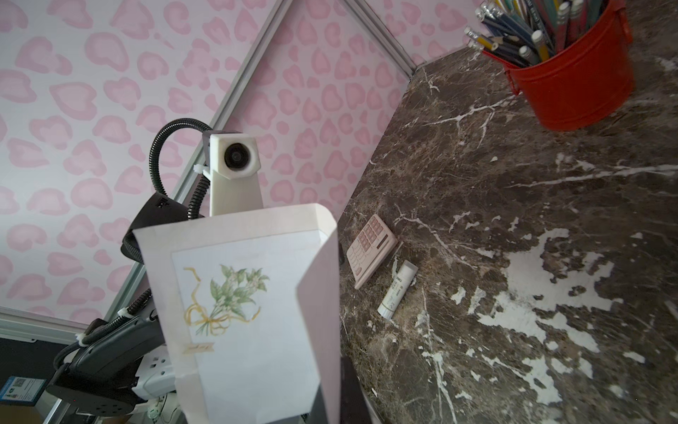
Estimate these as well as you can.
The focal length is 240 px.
So is the pink calculator at x=370, y=249 further from the camera than 99 centimetres, would you say?
1. Yes 2. No
Answer: 2.
As seen in the photo, which lies farther from the camera: the surface at x=354, y=342 or the surface at x=604, y=367?
1. the surface at x=604, y=367 2. the surface at x=354, y=342
Answer: 2.
Relative to the camera, is the surface at x=330, y=56 farther off than the surface at x=396, y=195?
1. No 2. Yes
Answer: 2.
